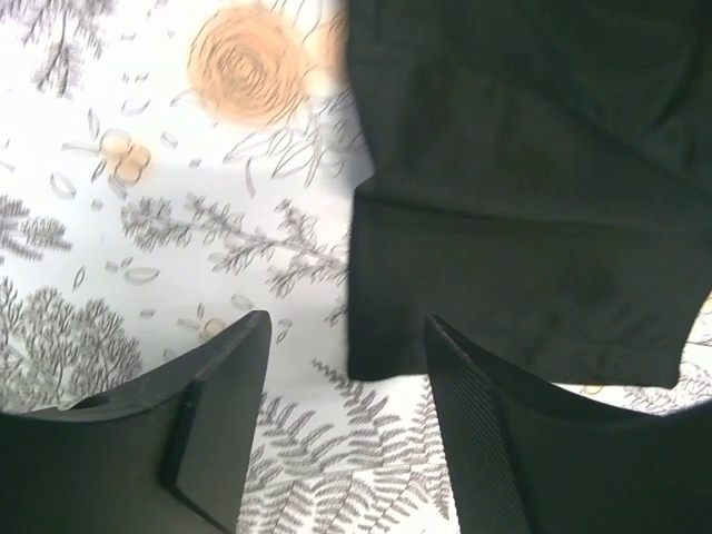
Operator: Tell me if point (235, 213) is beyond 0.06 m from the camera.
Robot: yes
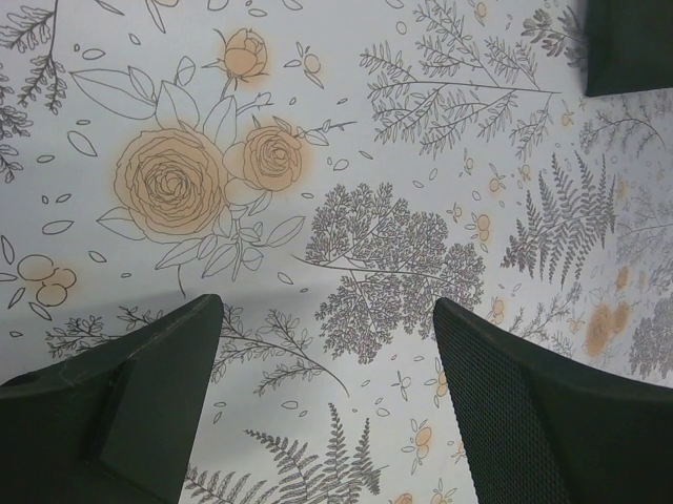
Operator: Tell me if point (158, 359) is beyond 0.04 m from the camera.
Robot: yes
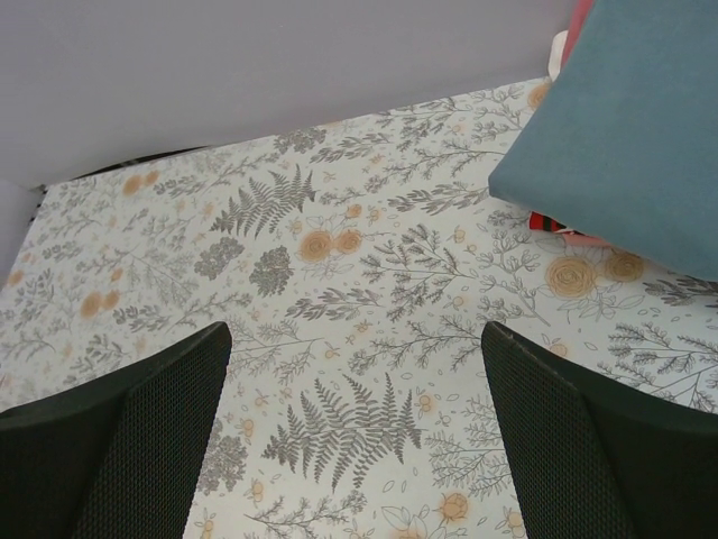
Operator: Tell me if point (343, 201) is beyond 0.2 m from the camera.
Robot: yes
